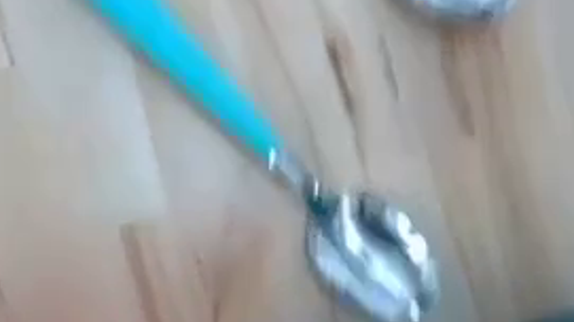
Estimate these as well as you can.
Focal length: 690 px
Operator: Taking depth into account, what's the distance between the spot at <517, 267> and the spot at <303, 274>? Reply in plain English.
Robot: My estimate is 9.1 centimeters.
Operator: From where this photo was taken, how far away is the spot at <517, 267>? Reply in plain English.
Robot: That's 29.3 centimeters.
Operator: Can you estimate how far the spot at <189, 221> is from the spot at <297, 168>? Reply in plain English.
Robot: About 4.8 centimeters.
